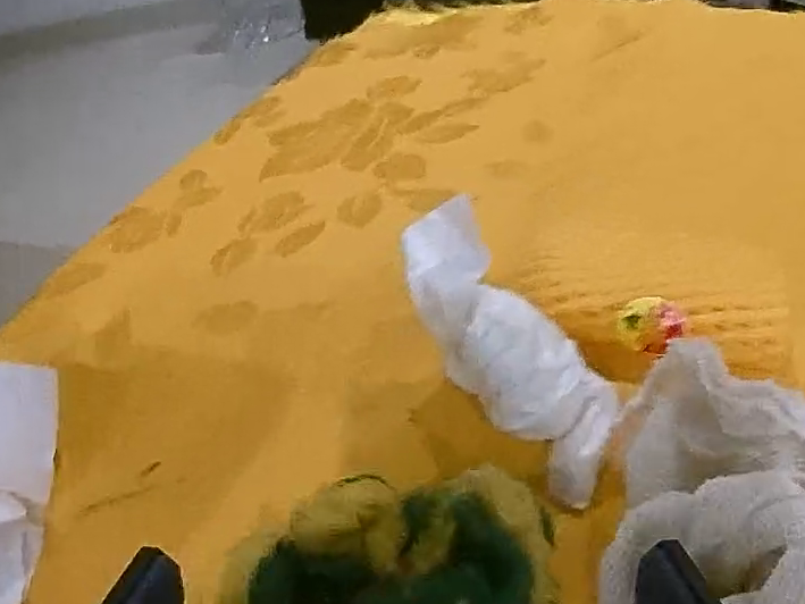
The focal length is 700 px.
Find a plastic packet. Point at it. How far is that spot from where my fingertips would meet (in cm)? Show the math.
Where the fingertips would meet: pixel (417, 572), depth ≈ 12.9 cm
Plastic packet: pixel (506, 351), depth ≈ 15.5 cm
Ahead = object depth − fingertip depth = 15.5 − 12.9 = 2.6 cm
Right of the fingertips ≈ 2.0 cm
Down from the fingertips ≈ -4.3 cm
Total distance = √(ahead² + right² + down²) = √(2.6² + 2.0² + (-4.3)²) = 5.4 cm
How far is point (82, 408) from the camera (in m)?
0.202
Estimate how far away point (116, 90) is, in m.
1.655
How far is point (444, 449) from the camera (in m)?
0.175
